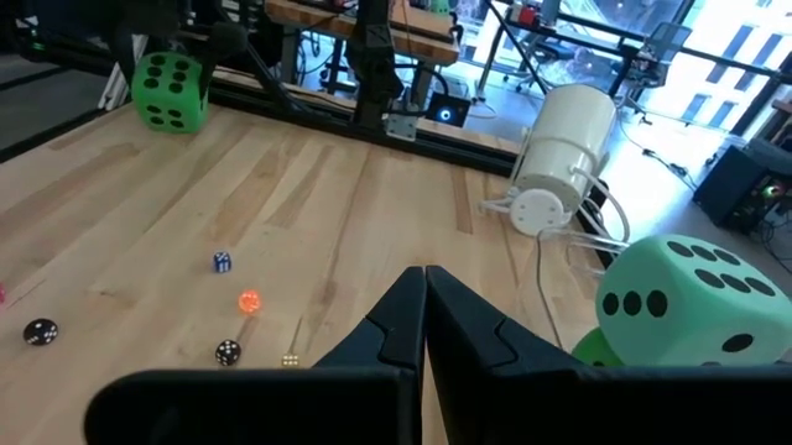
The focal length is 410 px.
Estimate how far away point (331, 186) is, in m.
0.551
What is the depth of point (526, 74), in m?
4.082
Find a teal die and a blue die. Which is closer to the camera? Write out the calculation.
Teal die: pixel (171, 105), depth ≈ 52.0 cm
Blue die: pixel (220, 257), depth ≈ 37.7 cm
Comparison: 37.7 < 52.0
Closer: blue die
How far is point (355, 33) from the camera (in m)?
0.605
